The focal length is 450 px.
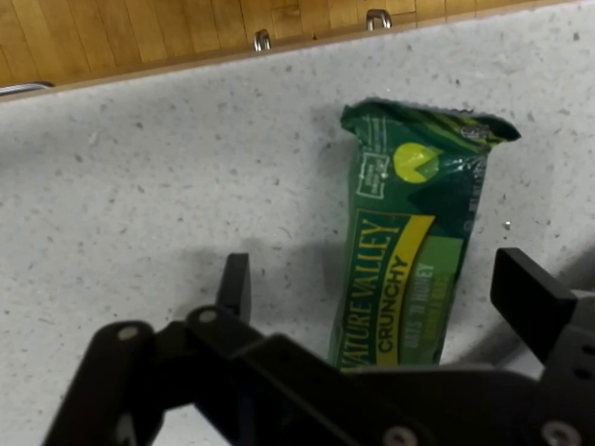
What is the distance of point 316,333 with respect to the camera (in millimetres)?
193

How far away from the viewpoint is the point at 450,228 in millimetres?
147

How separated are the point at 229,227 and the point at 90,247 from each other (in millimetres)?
56

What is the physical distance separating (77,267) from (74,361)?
0.050 meters

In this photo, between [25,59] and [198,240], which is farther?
[25,59]

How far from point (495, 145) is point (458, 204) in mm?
21

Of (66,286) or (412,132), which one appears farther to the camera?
(66,286)

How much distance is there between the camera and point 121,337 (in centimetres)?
10.3

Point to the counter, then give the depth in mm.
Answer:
(90,204), 169 mm

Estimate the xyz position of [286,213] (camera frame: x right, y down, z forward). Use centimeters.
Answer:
(-0.4, -0.4, 17.0)

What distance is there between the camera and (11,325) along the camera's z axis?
19.3 centimetres

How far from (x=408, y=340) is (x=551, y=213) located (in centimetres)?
7.1

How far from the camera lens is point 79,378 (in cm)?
9.0

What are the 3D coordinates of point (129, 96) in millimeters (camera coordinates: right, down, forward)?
(-57, -43, 152)

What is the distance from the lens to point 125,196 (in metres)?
0.167

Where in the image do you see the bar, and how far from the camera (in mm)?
(407,248), 149 mm

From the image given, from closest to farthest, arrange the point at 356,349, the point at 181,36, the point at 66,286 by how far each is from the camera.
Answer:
1. the point at 356,349
2. the point at 66,286
3. the point at 181,36

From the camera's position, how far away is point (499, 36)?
0.143 m

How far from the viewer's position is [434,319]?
158 mm
